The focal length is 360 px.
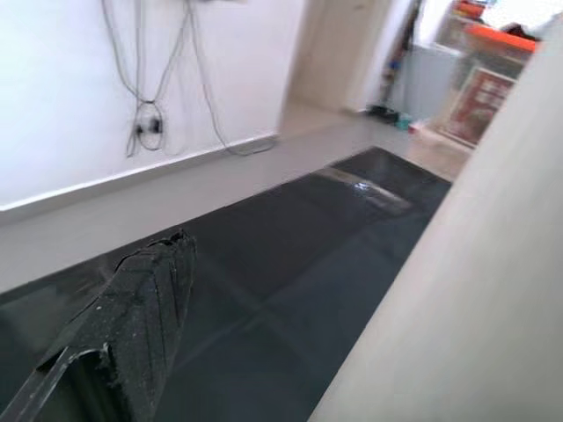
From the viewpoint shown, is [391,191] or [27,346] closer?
[27,346]

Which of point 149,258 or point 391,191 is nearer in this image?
point 149,258

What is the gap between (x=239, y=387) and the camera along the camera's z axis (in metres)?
0.278

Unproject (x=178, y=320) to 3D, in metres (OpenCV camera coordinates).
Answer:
(-0.027, 0.029, 0.091)

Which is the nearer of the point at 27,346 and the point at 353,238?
the point at 27,346

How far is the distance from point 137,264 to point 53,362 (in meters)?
0.025

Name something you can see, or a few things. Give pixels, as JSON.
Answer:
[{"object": "leg", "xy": [476, 263]}]

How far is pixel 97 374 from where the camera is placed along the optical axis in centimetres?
6.1

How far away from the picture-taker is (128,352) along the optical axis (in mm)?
66

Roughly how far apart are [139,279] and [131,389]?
0.021m

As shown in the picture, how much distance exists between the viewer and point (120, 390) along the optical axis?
2.54 inches

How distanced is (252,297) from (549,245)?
316 mm

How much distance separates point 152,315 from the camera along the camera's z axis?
0.074 metres

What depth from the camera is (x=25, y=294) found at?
0.966 ft

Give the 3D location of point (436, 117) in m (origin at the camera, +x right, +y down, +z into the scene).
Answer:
(0.418, -0.246, 0.971)

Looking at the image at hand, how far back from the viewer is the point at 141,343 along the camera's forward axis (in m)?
0.070

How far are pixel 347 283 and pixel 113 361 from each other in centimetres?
37.1

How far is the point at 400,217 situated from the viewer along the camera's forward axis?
1.904ft
